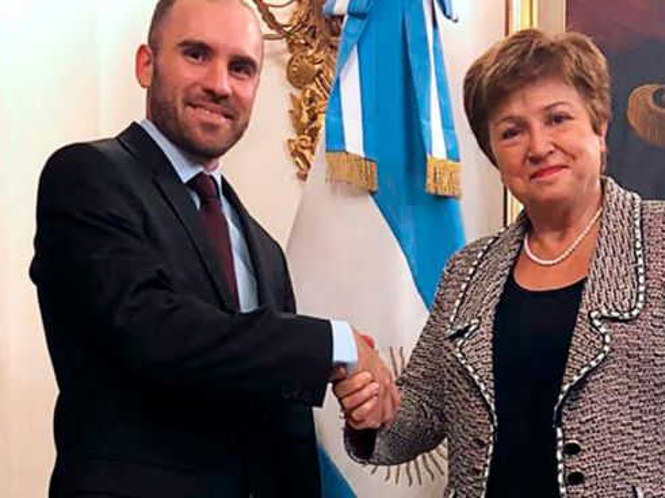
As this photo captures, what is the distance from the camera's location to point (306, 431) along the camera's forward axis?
67.3 inches

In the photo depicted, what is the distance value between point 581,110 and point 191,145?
592 mm

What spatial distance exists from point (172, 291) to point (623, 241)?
2.09 ft

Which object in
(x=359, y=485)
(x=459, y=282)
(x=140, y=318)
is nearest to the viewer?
(x=140, y=318)

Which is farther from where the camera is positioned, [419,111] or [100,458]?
[419,111]

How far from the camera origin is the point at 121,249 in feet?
4.90

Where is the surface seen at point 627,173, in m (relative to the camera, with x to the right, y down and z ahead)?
(0.66, -0.17, 2.40)

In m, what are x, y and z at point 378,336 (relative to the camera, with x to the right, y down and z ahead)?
(0.09, 0.18, 2.23)

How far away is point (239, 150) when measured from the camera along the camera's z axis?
256cm

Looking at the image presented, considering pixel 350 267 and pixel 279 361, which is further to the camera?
pixel 350 267

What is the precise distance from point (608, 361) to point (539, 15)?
1.18m

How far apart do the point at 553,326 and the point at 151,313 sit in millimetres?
562

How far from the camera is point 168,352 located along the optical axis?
1447 millimetres

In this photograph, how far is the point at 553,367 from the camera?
152 centimetres

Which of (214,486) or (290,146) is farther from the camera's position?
(290,146)

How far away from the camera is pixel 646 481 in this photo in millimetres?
1433

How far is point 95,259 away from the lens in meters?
1.49

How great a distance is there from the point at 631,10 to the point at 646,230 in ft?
3.45

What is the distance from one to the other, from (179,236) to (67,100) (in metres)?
0.89

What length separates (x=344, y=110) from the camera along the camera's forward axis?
225 centimetres

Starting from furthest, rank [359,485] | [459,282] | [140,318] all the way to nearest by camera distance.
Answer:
[359,485] > [459,282] > [140,318]

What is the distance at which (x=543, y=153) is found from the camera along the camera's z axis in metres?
1.60

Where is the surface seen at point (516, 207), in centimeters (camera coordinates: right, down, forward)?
(41, -9, 242)
